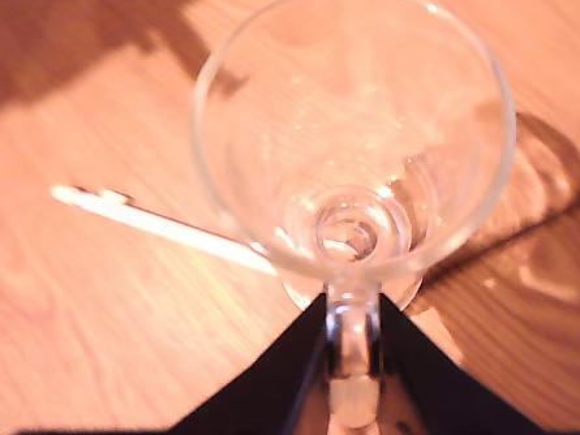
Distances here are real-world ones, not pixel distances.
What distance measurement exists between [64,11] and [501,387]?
0.262m

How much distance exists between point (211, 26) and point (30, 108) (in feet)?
0.307

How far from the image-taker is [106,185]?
0.278 m

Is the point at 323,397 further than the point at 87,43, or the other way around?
the point at 87,43

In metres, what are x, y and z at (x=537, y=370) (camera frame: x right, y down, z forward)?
(0.099, 0.062, 0.235)

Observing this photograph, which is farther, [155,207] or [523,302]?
[155,207]

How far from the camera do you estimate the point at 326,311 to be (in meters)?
0.120

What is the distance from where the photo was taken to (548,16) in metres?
0.250

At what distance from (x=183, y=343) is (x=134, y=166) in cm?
8.2

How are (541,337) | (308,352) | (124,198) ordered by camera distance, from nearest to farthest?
(308,352)
(541,337)
(124,198)

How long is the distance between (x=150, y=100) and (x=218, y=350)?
11.8 centimetres

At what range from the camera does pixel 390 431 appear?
0.105m

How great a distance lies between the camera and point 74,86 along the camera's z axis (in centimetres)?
28.6

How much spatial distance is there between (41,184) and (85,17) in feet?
0.270

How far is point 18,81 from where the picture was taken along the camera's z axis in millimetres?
292

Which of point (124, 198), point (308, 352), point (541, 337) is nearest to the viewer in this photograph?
point (308, 352)

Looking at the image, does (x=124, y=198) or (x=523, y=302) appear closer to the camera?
(x=523, y=302)

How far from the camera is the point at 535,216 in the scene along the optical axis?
0.791 ft

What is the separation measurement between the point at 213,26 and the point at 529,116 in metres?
0.150

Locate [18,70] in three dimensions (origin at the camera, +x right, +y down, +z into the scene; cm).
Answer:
(-12.8, -7.0, 29.3)

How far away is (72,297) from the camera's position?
10.80 inches

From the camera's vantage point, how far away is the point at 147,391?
0.263 metres

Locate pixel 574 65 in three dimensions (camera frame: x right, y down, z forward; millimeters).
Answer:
(123, -66, 245)
